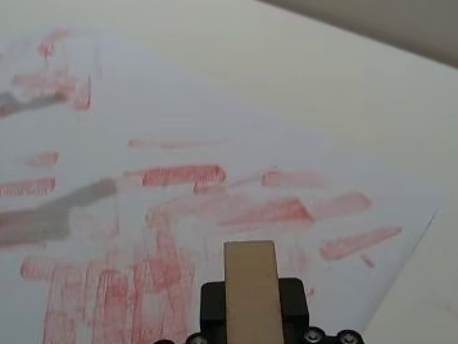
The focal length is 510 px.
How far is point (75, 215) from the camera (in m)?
0.232
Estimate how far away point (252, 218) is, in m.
0.236
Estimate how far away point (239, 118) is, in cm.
28.7
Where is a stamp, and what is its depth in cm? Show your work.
Position in the image: (252, 307)
Endpoints: (226, 321), (281, 317)
Size in pixels = sqrt((281 - 226)^2 + (321 - 317)^2) = 55 px
Real size ≈ 1.6 cm
Depth = focal length * real size / size in pixels = 510 * 1.6 / 55 = 14.8 cm
